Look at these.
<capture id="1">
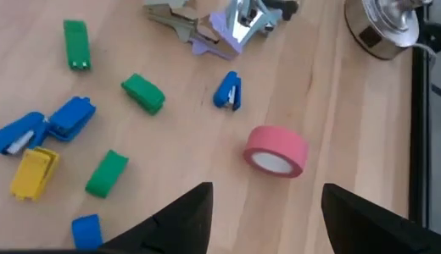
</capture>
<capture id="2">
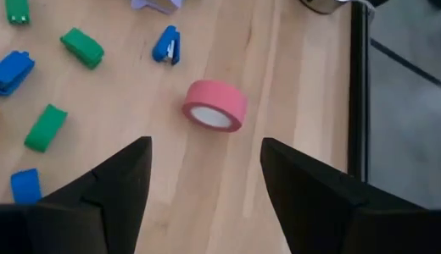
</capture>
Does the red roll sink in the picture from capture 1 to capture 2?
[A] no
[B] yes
[A] no
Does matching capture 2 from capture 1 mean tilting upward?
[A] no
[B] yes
[A] no
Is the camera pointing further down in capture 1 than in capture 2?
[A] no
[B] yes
[A] no
